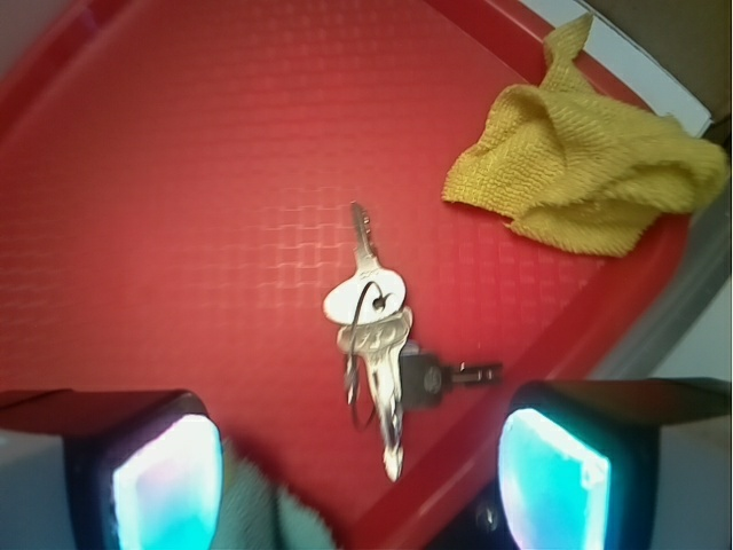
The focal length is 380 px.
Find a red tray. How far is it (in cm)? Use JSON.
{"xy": [191, 146], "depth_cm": 17.9}
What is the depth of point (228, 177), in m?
0.17
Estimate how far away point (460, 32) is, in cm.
17.4
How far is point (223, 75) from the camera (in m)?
0.18
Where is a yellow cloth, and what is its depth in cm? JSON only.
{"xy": [578, 165], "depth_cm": 13.0}
